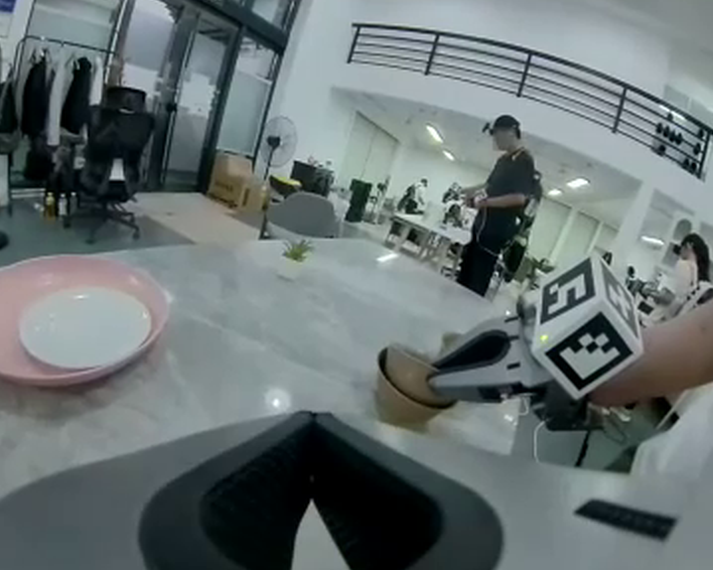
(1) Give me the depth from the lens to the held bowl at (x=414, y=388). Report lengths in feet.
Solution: 1.1 feet
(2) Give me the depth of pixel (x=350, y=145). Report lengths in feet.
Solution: 18.9 feet
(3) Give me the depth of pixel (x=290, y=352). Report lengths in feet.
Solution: 1.3 feet
